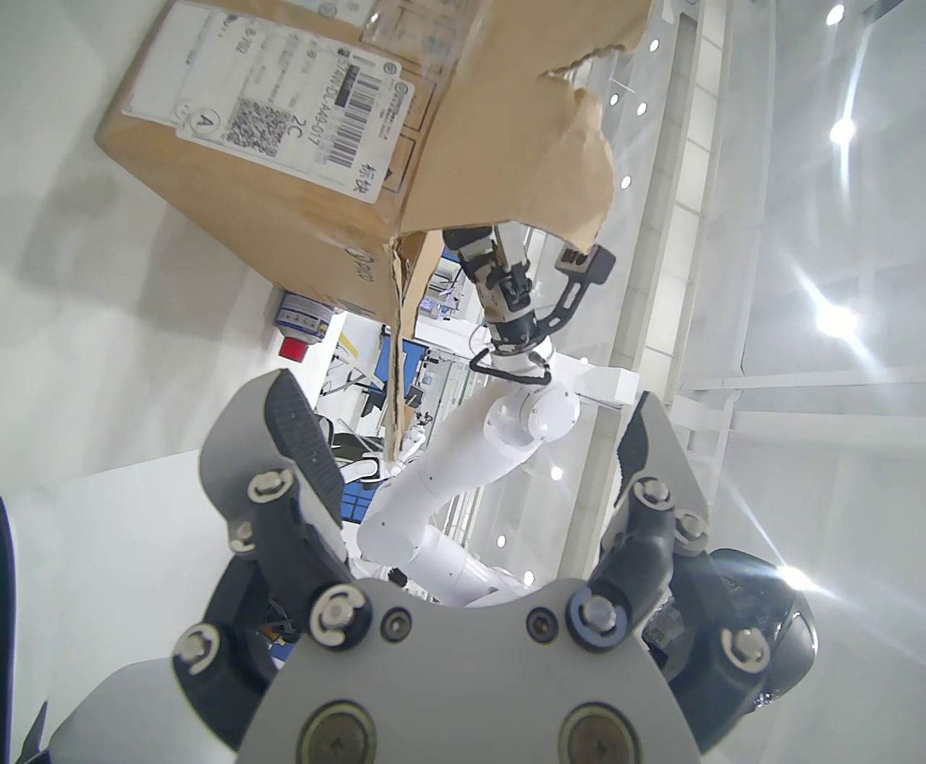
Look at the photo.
Along whichever side is longest, how long is the white label @ (304, 104)? No need to be exact. Reply in plain English.
Answer: About 133 mm, I think.
What's the camera's distance to the box? No need to be exact. Reply in plain English.
Answer: I'd estimate 172 mm.
Range to the white label @ (304, 104)? No need to be exact. Reply in plain English.
Answer: About 171 mm from the camera.
